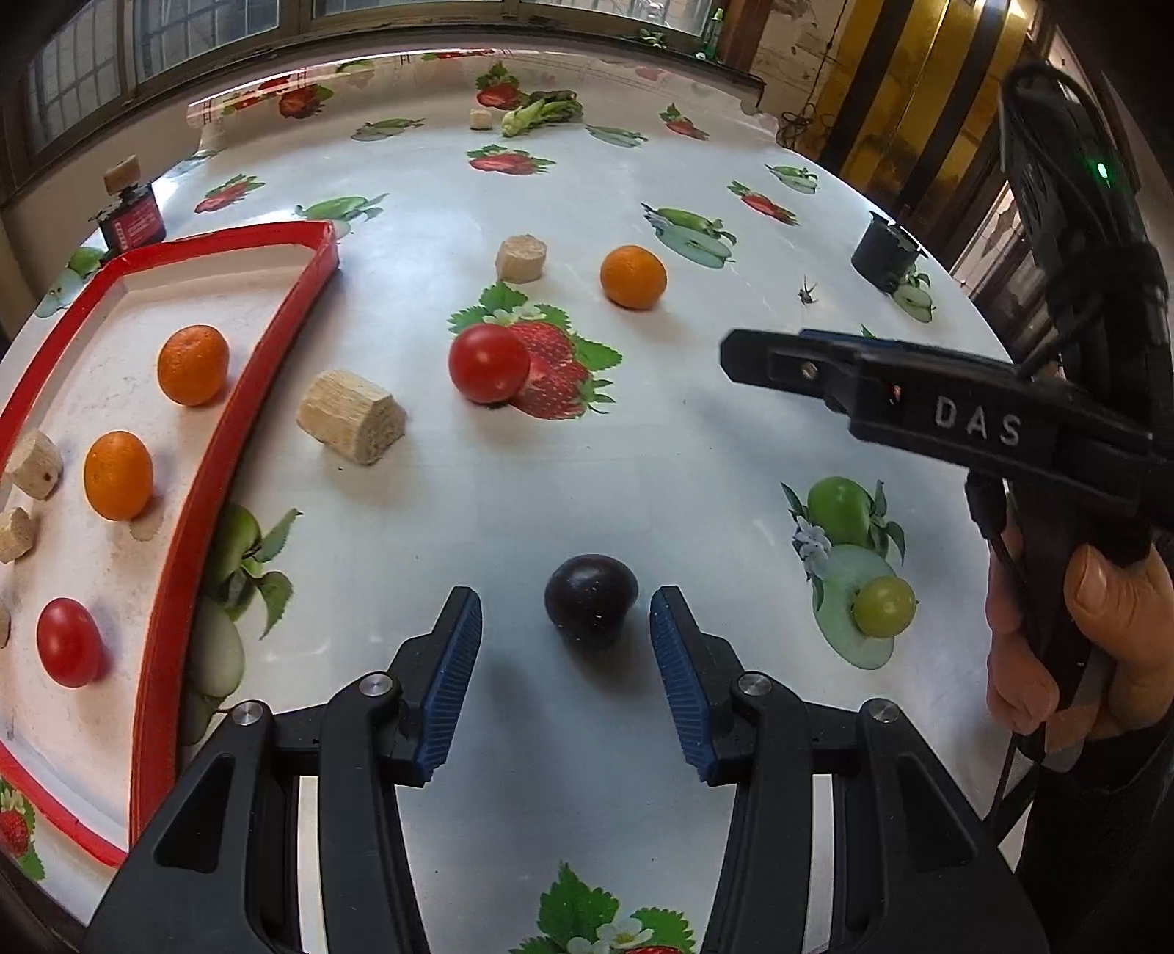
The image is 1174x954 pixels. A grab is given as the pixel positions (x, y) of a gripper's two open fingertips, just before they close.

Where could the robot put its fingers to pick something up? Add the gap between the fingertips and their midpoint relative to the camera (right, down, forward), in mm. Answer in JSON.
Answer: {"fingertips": [[481, 266], [558, 269]], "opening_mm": 42, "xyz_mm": [-23, -115, 224]}

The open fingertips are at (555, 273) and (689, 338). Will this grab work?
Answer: No

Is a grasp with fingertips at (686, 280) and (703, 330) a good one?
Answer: No

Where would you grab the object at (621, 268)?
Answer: [[580, 280], [677, 299]]

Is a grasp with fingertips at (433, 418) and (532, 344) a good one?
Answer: Yes

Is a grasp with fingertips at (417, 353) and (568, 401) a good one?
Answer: Yes

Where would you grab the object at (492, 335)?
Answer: [[422, 379], [553, 382]]

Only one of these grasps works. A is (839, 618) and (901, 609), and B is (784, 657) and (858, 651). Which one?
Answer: A

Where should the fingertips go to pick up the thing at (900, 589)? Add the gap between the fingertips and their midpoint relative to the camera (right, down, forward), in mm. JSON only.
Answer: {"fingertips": [[871, 572], [886, 655]], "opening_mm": 37, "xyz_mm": [133, 55, 151]}

